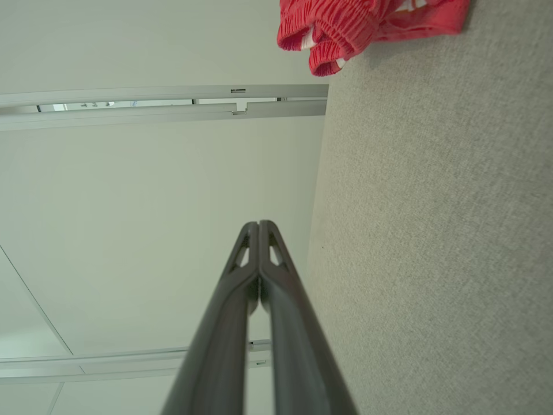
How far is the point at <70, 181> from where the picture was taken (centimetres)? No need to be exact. 71 centimetres.
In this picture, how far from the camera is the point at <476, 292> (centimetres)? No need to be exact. 17 centimetres.
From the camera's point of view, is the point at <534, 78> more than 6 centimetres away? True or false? True.
